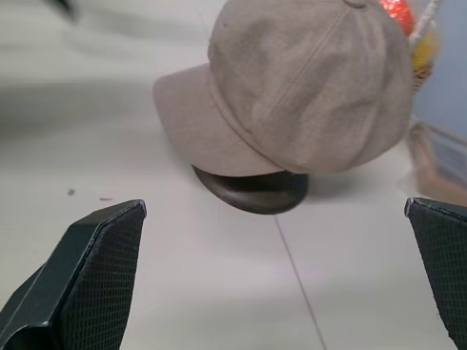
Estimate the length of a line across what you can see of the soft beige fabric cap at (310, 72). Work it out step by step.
True size ≈ 23.2 cm
Edges: (159, 79), (411, 69)
Size in pixels = √((411 - 159)² + (79 - 69)²) = 252 px
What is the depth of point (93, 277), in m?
0.069
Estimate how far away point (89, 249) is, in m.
0.070
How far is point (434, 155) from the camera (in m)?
0.609
